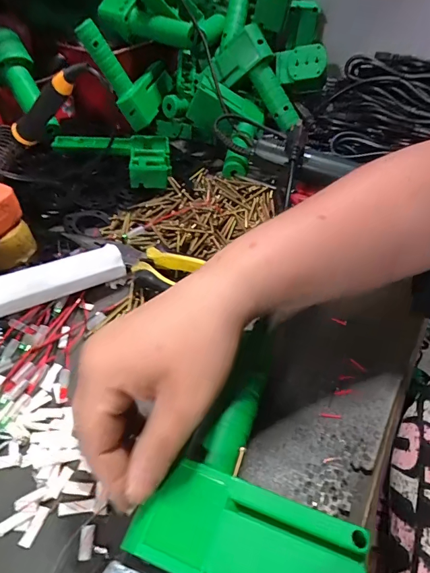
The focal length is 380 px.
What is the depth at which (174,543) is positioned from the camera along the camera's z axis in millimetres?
182

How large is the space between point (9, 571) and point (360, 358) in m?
0.28

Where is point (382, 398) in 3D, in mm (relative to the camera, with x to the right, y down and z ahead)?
(130, 87, 292)

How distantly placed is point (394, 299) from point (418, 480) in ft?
0.58

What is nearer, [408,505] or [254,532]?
[254,532]

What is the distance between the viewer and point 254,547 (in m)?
0.18

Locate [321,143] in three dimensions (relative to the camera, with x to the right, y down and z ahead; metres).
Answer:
(0.160, -0.214, 0.561)

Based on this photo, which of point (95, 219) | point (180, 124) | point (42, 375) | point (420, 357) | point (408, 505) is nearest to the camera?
point (408, 505)

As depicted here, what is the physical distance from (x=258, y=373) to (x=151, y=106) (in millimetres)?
501

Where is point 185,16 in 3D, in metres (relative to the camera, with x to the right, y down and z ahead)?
(-0.044, -0.401, 0.557)

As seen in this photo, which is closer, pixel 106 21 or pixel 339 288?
pixel 339 288

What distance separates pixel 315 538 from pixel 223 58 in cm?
61.1

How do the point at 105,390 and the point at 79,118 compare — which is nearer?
the point at 105,390

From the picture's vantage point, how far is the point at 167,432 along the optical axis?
0.18 m

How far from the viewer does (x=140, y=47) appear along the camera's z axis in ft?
1.95

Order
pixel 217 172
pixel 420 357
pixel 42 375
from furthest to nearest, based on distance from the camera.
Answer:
pixel 217 172
pixel 420 357
pixel 42 375

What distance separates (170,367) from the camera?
0.577 ft

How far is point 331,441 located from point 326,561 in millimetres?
98

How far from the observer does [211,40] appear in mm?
611

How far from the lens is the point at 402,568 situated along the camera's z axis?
0.634ft

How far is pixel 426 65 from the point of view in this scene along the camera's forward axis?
0.57 m

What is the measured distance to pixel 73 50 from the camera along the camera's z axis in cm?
59.4

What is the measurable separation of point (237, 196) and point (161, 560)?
1.277ft
